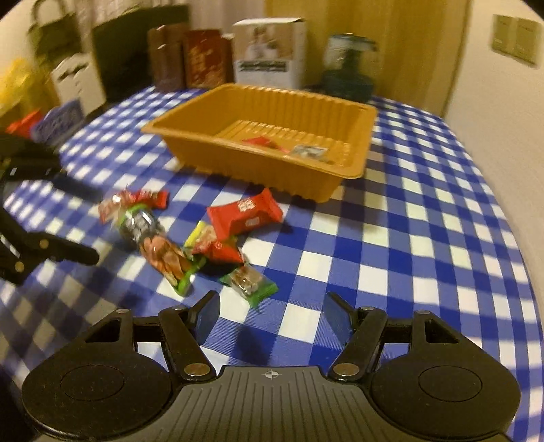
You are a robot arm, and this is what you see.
How far does the surface at 195,154 sit from the surface at 62,155? I need it in centimeters. -> 36 cm.
Estimate how far from the lens the surface at 62,155 is. I need it in centimeters. -> 38 cm.
What's the depth of the surface at 280,296 in this frame? I need it in centimeters. -> 20 cm.
The surface at 367,29 and the surface at 106,78: which of them is farther from the lens? -> The surface at 106,78.
